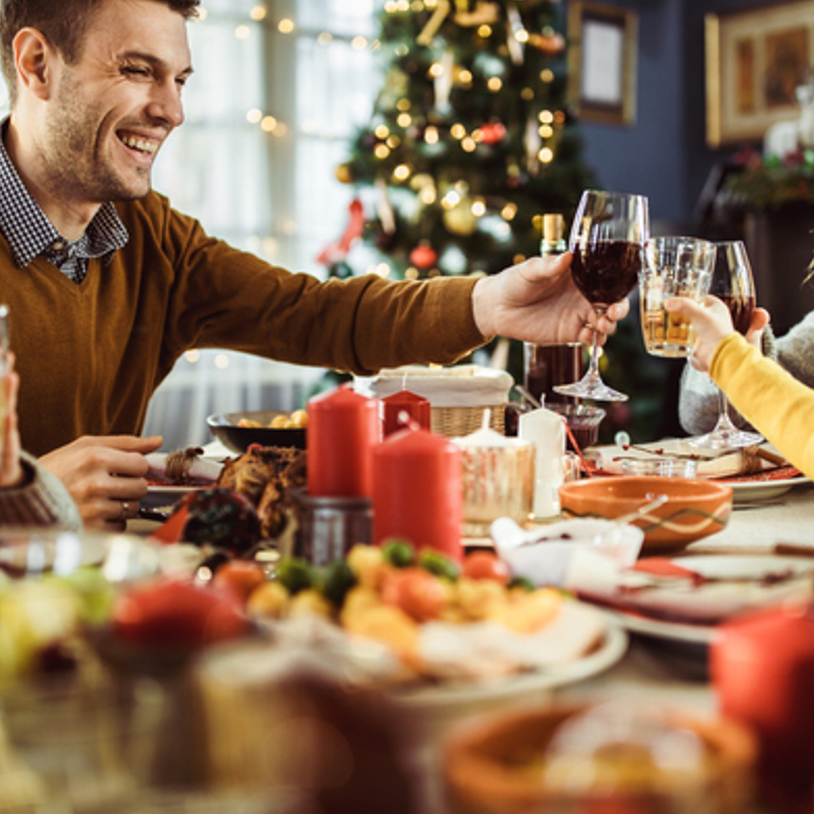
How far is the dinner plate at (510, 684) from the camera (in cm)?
72.7
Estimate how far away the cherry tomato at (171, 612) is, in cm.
66.1
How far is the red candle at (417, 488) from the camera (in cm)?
110.2
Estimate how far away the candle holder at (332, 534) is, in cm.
110.8
